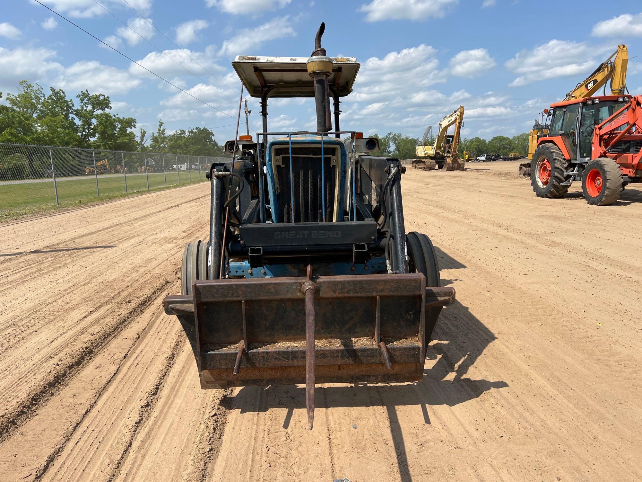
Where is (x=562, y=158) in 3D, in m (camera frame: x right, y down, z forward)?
(7.58, -2.59, 12.88)

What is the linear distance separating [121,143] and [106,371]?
57.2m

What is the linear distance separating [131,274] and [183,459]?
439cm

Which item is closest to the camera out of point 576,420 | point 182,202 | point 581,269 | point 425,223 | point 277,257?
point 576,420

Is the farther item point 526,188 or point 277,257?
point 526,188

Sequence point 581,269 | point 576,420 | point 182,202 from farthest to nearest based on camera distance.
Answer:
point 182,202
point 581,269
point 576,420

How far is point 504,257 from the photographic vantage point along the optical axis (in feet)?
22.4

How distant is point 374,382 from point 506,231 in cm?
703

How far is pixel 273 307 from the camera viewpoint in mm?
2818

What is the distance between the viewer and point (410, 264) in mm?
4125

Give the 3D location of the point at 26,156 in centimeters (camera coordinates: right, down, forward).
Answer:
(-982, -282, 1368)

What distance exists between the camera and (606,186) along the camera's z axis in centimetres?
1085

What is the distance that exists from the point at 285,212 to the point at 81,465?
2.62m

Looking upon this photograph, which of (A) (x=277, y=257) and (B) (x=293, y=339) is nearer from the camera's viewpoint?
(B) (x=293, y=339)

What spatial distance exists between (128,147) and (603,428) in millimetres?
60671

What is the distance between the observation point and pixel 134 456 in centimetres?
260

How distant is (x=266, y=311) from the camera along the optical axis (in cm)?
282

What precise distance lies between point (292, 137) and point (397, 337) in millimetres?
2197

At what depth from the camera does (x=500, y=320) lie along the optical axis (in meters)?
4.48

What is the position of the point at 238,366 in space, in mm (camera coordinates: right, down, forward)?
(-541, 819, 2678)

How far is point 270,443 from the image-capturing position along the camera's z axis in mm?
2672

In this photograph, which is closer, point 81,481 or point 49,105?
point 81,481

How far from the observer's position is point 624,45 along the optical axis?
14.1m
